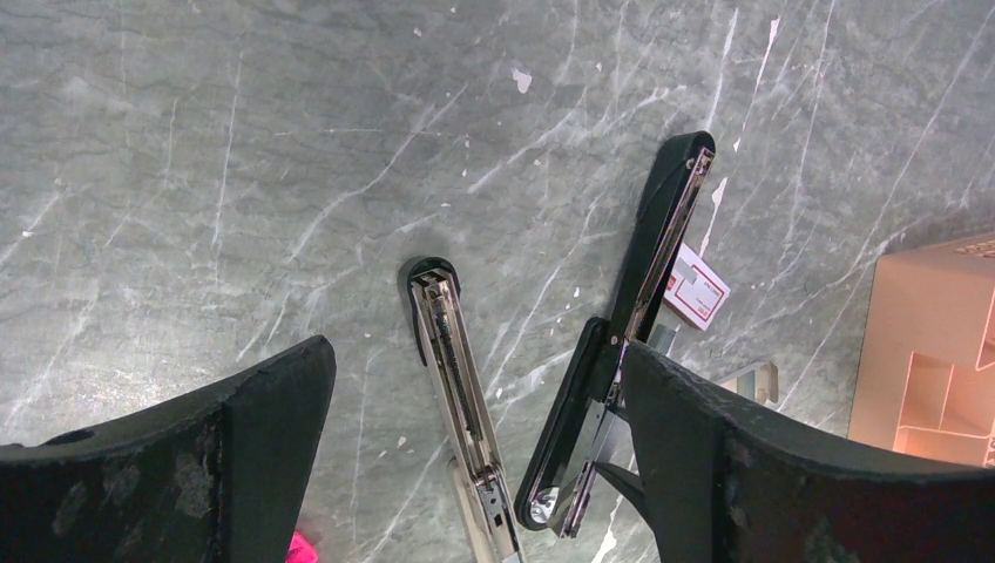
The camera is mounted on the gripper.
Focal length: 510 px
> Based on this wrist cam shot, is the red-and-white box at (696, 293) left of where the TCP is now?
no
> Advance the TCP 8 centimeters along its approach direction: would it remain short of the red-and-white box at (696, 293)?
yes
